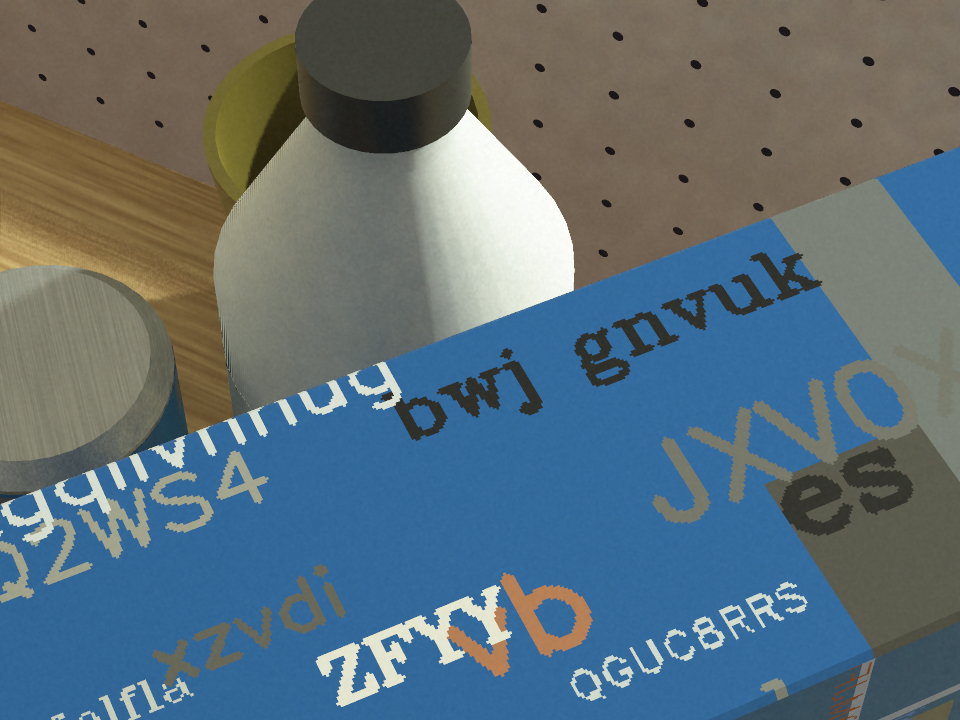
Question: Of pixel (508,515) and pixel (247,273), which lies nearer to the camera?
Answer: Pixel (508,515).

Question: depth from camera for pixel (715,536)
Answer: 25.0 centimetres.

Question: For my depth test, please say which of pixel (94,43) and pixel (98,452) is the farther object.
Answer: Pixel (94,43).

